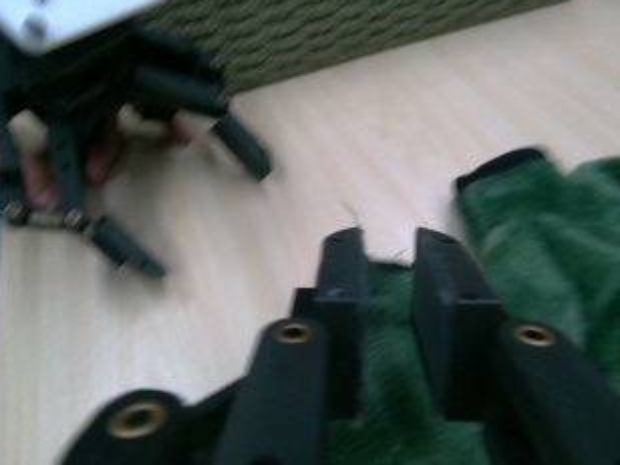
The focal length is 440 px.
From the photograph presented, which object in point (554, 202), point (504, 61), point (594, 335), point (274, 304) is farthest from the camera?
point (504, 61)

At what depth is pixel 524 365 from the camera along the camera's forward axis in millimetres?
60

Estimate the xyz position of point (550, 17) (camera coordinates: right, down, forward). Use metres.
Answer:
(0.200, -0.179, 0.347)

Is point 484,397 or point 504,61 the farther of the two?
point 504,61

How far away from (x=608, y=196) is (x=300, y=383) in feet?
0.61

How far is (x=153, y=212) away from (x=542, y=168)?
0.21 meters

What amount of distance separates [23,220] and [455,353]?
201 mm

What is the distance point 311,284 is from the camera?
222 mm

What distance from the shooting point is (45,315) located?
0.23 m

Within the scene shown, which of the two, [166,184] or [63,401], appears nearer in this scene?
[63,401]

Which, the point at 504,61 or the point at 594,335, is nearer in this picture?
the point at 594,335

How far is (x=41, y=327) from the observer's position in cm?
23.0

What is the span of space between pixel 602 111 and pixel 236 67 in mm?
249

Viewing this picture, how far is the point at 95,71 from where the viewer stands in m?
0.22

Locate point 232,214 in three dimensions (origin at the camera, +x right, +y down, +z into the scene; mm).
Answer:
(-44, -11, 259)

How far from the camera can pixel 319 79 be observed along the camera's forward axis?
33.2cm

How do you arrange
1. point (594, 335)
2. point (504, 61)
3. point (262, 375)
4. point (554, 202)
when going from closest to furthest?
point (262, 375), point (594, 335), point (554, 202), point (504, 61)

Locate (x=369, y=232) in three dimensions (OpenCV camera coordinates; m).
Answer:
(0.033, 0.000, 0.237)

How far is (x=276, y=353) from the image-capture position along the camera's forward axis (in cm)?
6.5

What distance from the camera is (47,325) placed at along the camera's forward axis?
0.23 metres

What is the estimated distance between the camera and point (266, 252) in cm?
23.9

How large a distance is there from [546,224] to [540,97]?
0.511ft

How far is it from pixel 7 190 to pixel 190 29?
0.15 metres
